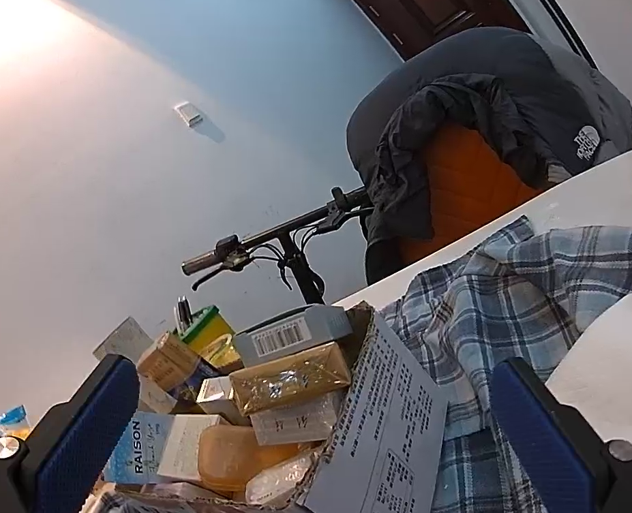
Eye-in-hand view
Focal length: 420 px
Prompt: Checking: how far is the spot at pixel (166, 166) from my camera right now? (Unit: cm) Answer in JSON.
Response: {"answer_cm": 127.4}

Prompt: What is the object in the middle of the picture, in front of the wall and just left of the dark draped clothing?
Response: It is a handlebar with a grip, a brake lever and cables, like one on a bike or scooter.

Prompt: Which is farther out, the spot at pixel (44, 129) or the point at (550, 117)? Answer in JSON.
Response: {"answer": "spot at pixel (44, 129)"}

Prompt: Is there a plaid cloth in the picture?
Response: Yes, there is a crumpled plaid cloth.

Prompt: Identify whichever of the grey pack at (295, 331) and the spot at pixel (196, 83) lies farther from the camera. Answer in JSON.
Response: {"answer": "spot at pixel (196, 83)"}

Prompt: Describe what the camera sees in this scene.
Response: The tilted view shows a box packed with small cartons and containers next to a crumpled plaid cloth on a white surface. Behind them are a handlebar and a chair draped with dark clothing, against a pale wall. Two dark blue gripper fingers reach in from the lower edges.

